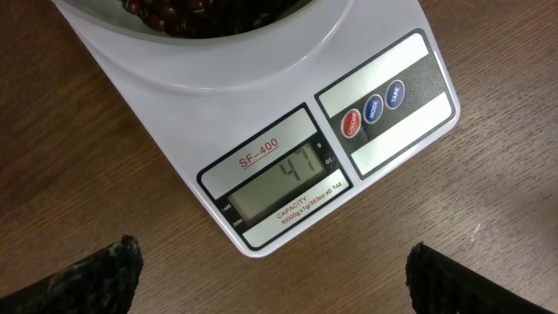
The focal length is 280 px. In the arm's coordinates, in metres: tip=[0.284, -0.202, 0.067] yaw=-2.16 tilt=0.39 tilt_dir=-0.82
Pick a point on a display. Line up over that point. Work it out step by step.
Display: pixel (297, 169)
Going straight down, the gripper lands at: (267, 211)
Offset right in the picture ≈ 0.016 m
Offset up in the picture ≈ 0.023 m
Picture right, in the arm's axes = (cos(yaw), sin(yaw)) = (cos(-2.16), sin(-2.16)) = (-0.556, -0.831)
Picture up, in the arm's axes = (-sin(yaw), cos(yaw)) = (0.831, -0.556)
Move = offset right * picture right + offset up * picture up = 0.016 * (-0.556, -0.831) + 0.023 * (0.831, -0.556) = (0.010, -0.026) m
New position = tip + move = (0.284, -0.202) + (0.010, -0.026) = (0.294, -0.228) m
Distance to move = sqrt(0.010^2 + (-0.026)^2) = 0.028 m
Lined up already (within 0.02 m)? 0.028 >= 0.02, so no
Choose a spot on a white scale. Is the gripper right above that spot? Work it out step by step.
White scale: pixel (285, 109)
Going straight down, the gripper lands at: (267, 211)
Offset right in the picture ≈ 0.009 m
Offset up in the picture ≈ 0.054 m
Picture right, in the arm's axes = (cos(yaw), sin(yaw)) = (cos(-2.16), sin(-2.16)) = (-0.556, -0.831)
Picture up, in the arm's axes = (-sin(yaw), cos(yaw)) = (0.831, -0.556)
Move = offset right * picture right + offset up * picture up = 0.009 * (-0.556, -0.831) + 0.054 * (0.831, -0.556) = (0.040, -0.038) m
New position = tip + move = (0.284, -0.202) + (0.040, -0.038) = (0.324, -0.240) m
Distance to move = sqrt(0.040^2 + (-0.038)^2) = 0.055 m
Lined up (within 0.02 m)? 0.055 >= 0.02, so no
